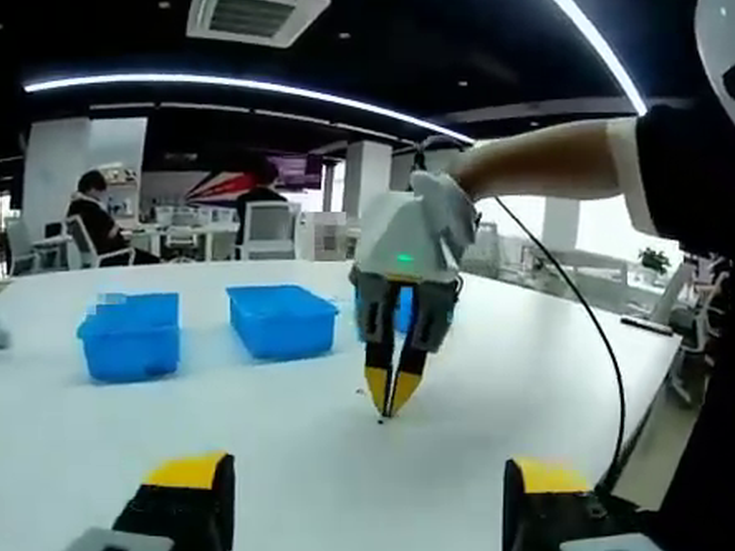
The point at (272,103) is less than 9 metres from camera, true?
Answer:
Yes.
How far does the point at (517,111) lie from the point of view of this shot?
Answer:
About 3.75 metres.
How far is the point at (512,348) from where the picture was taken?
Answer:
About 0.50 metres.
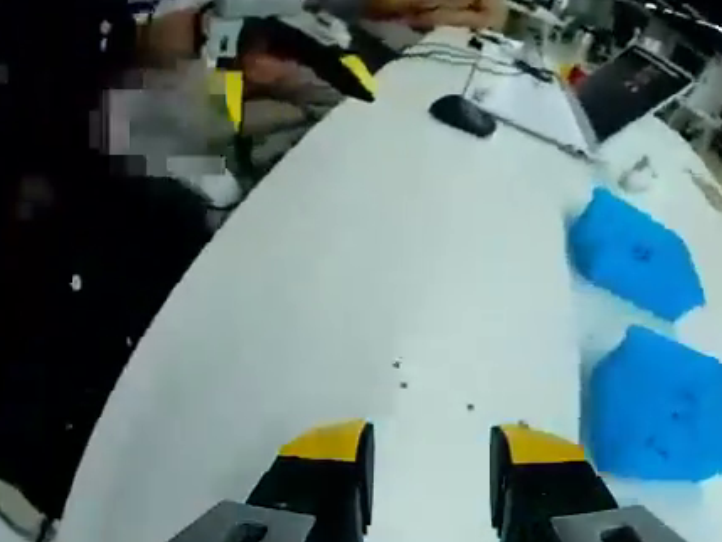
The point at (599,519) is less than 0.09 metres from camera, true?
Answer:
Yes.
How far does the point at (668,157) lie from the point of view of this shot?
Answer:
About 0.88 metres.
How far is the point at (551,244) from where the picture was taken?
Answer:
About 0.38 metres.
